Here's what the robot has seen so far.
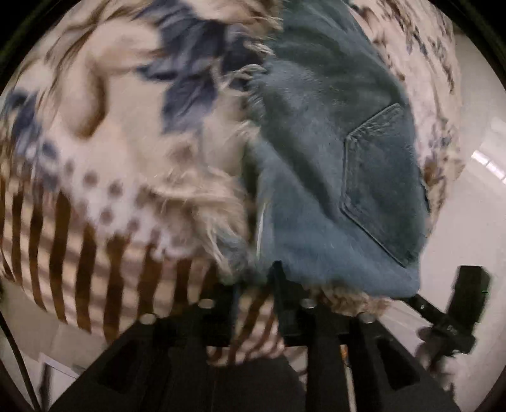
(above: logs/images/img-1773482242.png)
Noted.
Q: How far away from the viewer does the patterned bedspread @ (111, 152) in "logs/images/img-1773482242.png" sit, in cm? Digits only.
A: 9
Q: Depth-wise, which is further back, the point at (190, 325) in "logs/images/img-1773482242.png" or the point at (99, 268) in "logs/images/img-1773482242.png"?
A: point at (99, 268) in "logs/images/img-1773482242.png"
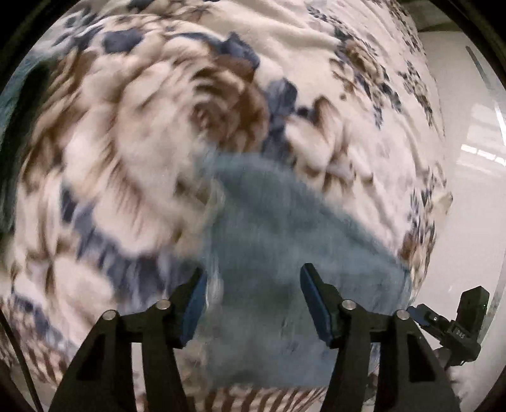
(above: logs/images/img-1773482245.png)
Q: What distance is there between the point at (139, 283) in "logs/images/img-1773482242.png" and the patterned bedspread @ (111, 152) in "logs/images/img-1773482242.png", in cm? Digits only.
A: 10
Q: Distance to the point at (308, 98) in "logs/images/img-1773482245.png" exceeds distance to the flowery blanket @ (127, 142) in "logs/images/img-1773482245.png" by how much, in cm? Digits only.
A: 5
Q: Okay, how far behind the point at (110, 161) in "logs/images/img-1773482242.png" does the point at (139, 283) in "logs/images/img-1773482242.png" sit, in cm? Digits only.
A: 3
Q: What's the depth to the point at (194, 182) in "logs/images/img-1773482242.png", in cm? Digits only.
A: 12
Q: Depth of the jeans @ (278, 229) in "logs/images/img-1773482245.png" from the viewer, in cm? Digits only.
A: 17
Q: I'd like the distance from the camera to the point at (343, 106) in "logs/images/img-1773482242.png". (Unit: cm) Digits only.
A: 12
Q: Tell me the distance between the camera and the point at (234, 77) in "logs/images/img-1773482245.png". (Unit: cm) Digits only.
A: 14
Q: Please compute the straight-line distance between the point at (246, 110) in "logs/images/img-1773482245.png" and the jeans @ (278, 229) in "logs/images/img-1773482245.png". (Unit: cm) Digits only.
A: 11
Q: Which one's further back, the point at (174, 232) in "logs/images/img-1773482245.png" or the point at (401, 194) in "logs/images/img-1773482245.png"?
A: point at (401, 194) in "logs/images/img-1773482245.png"
